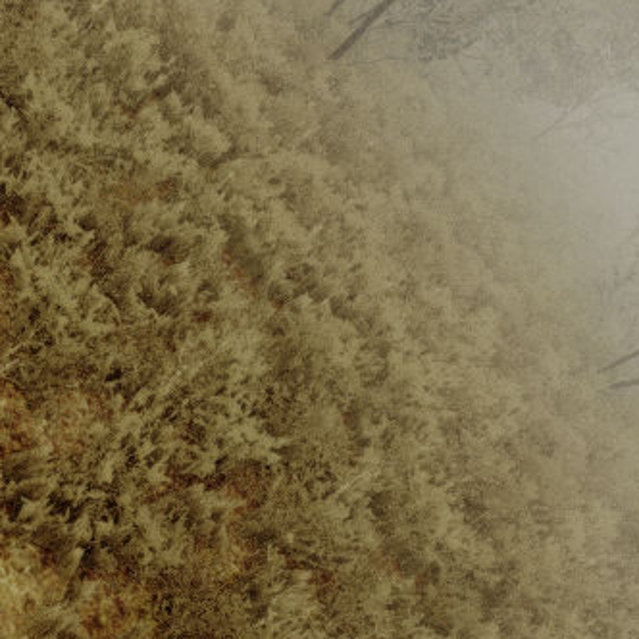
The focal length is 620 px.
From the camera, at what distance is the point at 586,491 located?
8.09 meters

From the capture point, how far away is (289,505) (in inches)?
153

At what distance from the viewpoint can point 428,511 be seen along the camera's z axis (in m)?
5.37

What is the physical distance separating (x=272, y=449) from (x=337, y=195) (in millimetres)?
3610

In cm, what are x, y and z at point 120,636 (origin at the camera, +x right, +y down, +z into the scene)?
(-93, 147, 289)

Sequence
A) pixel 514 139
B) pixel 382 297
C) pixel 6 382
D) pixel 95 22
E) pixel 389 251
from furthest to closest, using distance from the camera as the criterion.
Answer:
pixel 514 139, pixel 389 251, pixel 382 297, pixel 95 22, pixel 6 382

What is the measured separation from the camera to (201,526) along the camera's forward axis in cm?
358

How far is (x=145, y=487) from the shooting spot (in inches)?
137

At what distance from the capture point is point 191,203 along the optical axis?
504 centimetres

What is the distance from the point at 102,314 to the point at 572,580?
4.90 m

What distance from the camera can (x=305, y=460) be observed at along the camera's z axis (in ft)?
14.9

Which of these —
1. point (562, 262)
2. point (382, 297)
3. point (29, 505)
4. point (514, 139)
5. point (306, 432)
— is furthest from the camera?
point (514, 139)

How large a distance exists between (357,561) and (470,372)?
3.14 meters

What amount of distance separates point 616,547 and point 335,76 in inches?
297

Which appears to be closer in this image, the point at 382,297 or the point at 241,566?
the point at 241,566

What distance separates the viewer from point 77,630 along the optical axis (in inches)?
108

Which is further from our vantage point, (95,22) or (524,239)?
(524,239)

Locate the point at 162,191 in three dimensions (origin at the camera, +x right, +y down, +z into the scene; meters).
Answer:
(-1.35, -1.10, 5.22)

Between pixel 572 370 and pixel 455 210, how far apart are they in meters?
3.80

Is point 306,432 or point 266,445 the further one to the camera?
point 306,432

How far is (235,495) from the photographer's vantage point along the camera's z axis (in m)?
4.08

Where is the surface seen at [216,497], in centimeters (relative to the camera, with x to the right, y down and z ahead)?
(-61, 104, 362)
